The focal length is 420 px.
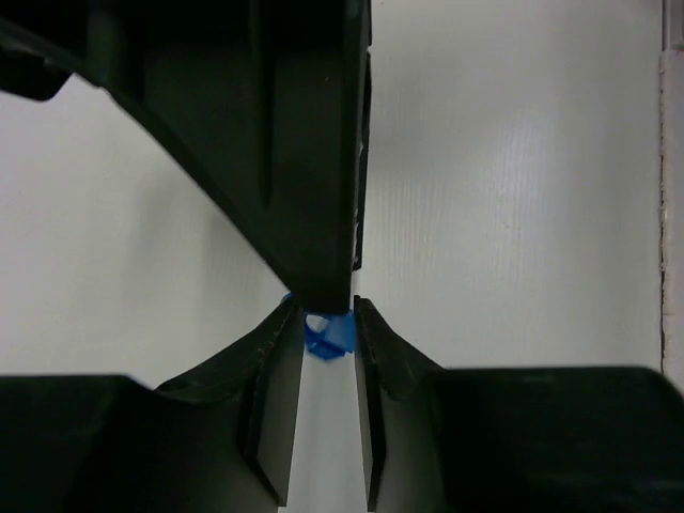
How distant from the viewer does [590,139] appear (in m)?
0.336

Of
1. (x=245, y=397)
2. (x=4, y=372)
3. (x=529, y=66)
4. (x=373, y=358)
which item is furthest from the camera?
(x=529, y=66)

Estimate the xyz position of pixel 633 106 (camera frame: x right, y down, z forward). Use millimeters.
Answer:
(236, -124, 340)

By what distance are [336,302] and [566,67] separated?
1.108 feet

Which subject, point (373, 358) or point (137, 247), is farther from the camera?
point (137, 247)

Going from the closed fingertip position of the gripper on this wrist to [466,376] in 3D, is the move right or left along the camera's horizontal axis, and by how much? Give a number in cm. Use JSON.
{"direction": "right", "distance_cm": 1.6}

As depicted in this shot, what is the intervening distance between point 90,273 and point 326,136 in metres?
0.278

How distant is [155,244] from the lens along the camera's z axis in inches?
12.33

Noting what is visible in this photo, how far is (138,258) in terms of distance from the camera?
31.2 centimetres

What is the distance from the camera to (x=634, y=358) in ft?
1.039

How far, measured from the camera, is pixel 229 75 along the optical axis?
10.7cm

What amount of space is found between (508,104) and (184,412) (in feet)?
1.169

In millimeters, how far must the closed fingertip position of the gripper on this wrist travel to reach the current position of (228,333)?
182

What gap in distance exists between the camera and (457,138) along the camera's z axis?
332mm

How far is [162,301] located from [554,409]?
0.316m

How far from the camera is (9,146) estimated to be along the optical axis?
317mm

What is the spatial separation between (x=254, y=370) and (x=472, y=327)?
0.854ft

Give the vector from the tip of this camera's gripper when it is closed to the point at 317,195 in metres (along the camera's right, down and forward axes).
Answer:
(-0.001, -0.035, -0.039)

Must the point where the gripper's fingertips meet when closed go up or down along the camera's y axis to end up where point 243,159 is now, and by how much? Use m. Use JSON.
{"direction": "up", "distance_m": 0.044}

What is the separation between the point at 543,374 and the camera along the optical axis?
35mm

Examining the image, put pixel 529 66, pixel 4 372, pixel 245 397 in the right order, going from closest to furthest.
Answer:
pixel 245 397 → pixel 4 372 → pixel 529 66

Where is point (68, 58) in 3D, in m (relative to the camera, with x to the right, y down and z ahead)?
(-0.067, -0.048, 0.100)

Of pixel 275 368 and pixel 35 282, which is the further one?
pixel 35 282

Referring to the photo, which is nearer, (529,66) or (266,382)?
(266,382)

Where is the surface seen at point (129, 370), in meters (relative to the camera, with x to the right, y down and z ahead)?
(-0.157, 0.082, 0.302)

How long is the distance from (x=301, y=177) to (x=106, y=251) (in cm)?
26.2

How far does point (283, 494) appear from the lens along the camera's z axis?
0.112m
